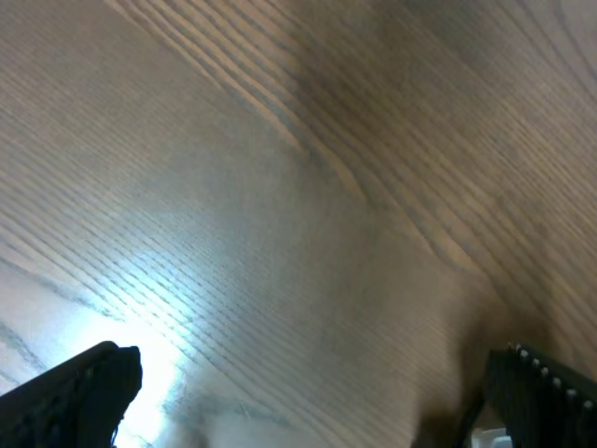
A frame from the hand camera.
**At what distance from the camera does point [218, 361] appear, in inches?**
About 12.6 in.

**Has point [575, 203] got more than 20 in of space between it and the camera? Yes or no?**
No.

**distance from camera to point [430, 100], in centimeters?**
About 32.5 cm.

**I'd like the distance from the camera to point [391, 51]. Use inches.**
About 12.5 in.

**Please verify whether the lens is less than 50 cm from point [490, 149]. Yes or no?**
Yes.

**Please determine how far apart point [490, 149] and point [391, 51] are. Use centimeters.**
About 11.7 cm.

